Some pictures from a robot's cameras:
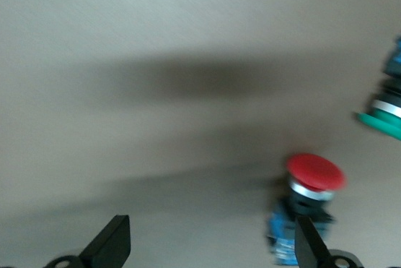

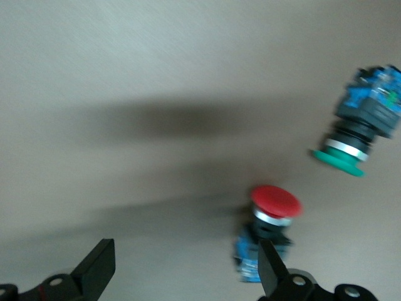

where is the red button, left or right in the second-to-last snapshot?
right

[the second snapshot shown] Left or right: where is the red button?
right

